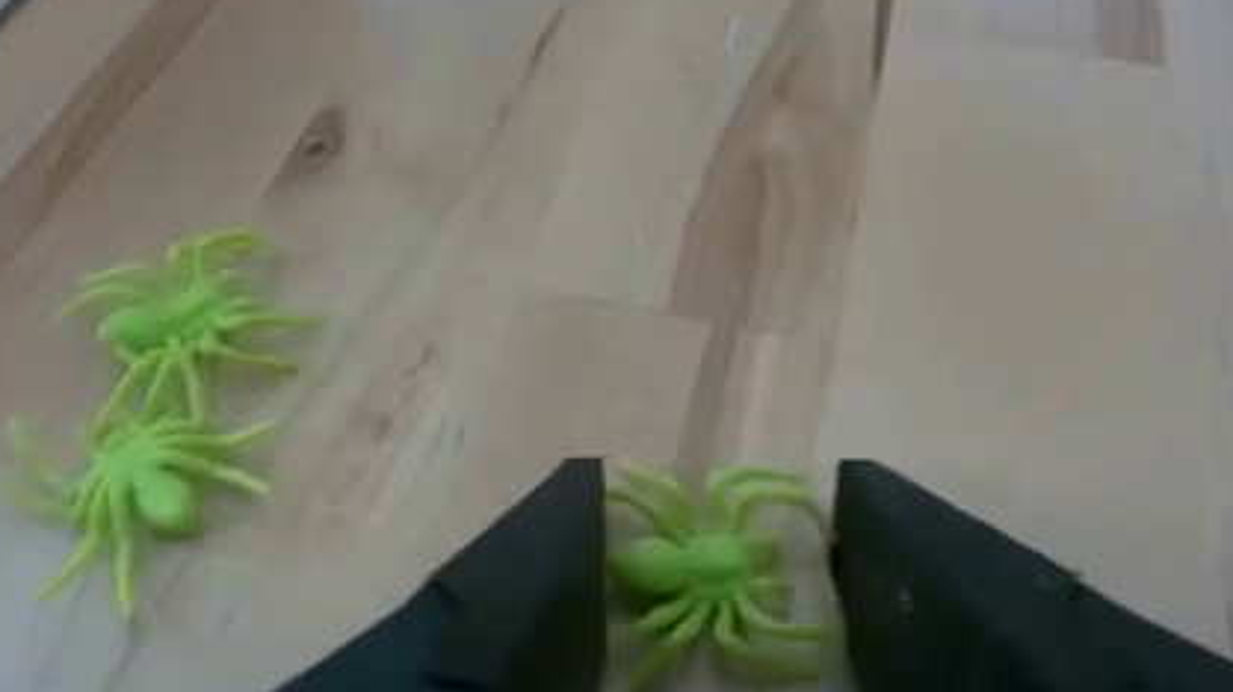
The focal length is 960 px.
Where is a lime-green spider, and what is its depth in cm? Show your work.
Pixel: (161, 450)
Edges: (132, 614), (142, 413)
Span in pixels = √((142 - 132)² + (614 - 413)²) = 201 px
Actual span ≈ 2.5 cm
Distance = focal length × actual span / span in pixels = 960 × 2.5 / 201 = 11.9 cm
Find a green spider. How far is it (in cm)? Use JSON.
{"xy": [699, 575], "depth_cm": 10.2}
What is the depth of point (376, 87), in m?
0.15
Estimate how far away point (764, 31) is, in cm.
15.5
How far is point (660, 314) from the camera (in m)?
0.13
